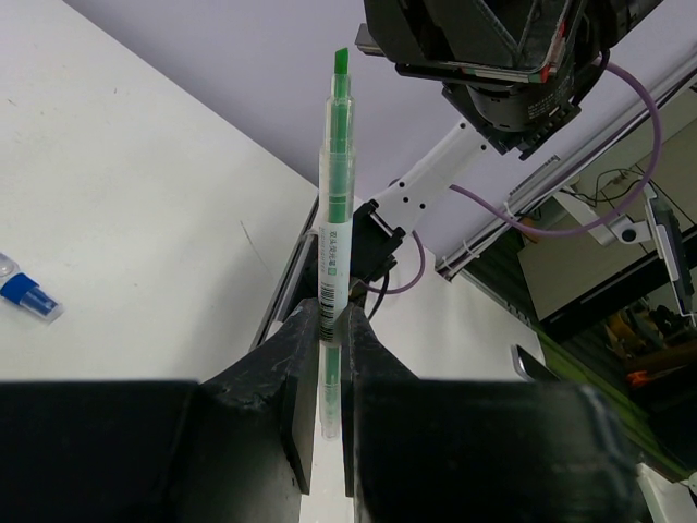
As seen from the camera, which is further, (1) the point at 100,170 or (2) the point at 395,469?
(1) the point at 100,170

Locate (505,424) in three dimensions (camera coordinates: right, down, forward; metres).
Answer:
(0.012, 0.012, 0.032)

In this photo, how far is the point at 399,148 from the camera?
77.0 cm

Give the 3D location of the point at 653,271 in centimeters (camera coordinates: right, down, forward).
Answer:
(225.1, 4.7, 311.7)

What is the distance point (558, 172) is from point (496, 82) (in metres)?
0.675

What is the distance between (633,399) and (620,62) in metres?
4.214

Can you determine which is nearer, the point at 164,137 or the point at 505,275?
the point at 164,137

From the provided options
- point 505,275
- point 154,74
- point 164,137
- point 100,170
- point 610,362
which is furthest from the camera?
point 610,362

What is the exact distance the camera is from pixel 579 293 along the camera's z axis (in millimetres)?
3392

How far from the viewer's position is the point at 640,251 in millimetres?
3132

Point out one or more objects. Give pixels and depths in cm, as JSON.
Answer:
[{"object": "green pen", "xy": [335, 207], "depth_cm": 12.0}]

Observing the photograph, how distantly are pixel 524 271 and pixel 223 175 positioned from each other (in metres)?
3.891

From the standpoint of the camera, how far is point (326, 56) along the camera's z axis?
691mm

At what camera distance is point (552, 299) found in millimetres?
3600

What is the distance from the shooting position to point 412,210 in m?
0.512

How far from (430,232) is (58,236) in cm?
64.0

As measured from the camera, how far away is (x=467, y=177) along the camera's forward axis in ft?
2.597

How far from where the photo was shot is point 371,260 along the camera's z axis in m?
0.513
